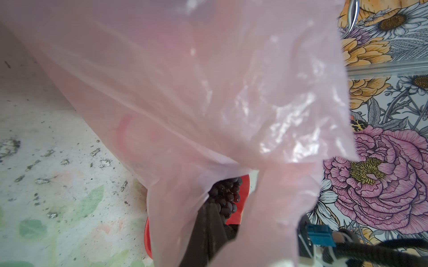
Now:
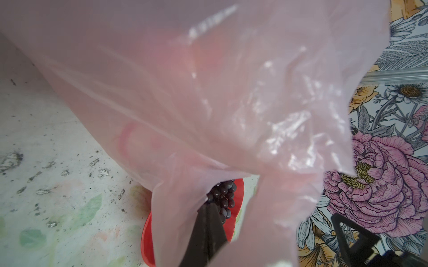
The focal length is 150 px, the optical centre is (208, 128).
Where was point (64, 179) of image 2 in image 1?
[64, 169]
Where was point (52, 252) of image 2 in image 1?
[53, 244]
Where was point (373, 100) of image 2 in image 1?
[384, 92]
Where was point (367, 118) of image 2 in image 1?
[377, 111]
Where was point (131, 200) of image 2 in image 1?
[134, 192]
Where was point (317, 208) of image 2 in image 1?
[325, 204]
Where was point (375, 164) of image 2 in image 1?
[386, 158]
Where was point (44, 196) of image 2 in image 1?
[43, 185]
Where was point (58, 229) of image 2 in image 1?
[59, 220]
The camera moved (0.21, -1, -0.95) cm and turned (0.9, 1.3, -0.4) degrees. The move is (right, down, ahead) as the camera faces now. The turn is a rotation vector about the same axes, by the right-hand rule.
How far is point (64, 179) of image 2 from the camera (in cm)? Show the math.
Same point in image 1: (64, 169)
Lens distortion: small
Corrected for the turn = (64, 169) rotated by (-0.9, -1.3, 0.4) degrees = (56, 171)
Disparity in x = 56 − 64 = -8 px, too small to triangulate
Depth by eye ≈ 15.0 cm
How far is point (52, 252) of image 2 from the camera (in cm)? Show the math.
Same point in image 1: (53, 244)
Lens distortion: small, but non-square pixels can throw off triangulation
Depth by eye ≈ 14.7 cm
